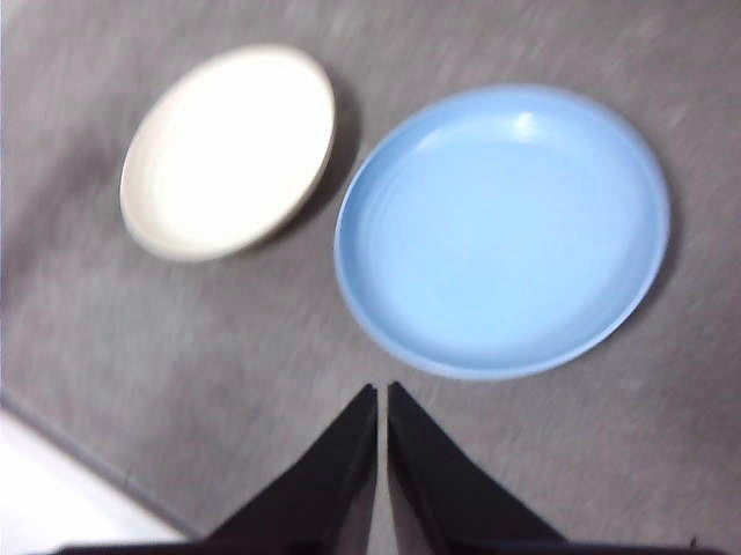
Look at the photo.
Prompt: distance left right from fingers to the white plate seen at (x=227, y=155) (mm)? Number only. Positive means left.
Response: 132

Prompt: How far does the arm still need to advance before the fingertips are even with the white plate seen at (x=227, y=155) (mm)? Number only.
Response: 356

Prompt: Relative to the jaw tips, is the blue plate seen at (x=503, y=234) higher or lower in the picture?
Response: higher

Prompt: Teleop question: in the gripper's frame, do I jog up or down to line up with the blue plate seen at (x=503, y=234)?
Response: down

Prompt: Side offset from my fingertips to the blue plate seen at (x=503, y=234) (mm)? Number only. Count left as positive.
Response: -80

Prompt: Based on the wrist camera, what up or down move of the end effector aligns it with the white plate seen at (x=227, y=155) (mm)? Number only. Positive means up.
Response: 6

